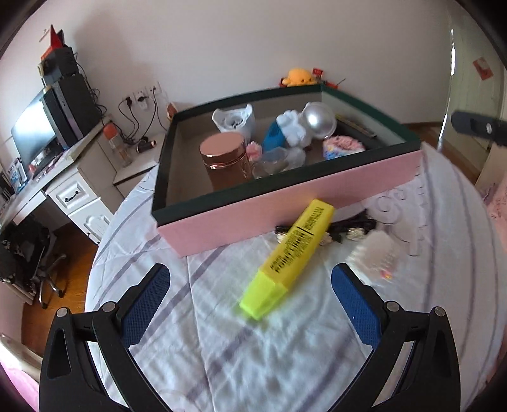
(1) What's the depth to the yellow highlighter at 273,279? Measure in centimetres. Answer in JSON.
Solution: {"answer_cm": 12.5}
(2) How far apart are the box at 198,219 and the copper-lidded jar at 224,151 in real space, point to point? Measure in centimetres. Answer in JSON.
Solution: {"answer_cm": 6.9}
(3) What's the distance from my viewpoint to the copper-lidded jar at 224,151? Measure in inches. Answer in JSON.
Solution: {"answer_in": 6.7}
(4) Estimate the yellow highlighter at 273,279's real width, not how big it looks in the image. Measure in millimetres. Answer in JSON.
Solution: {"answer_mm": 25}
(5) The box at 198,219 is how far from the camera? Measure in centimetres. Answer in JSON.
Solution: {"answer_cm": 14.1}
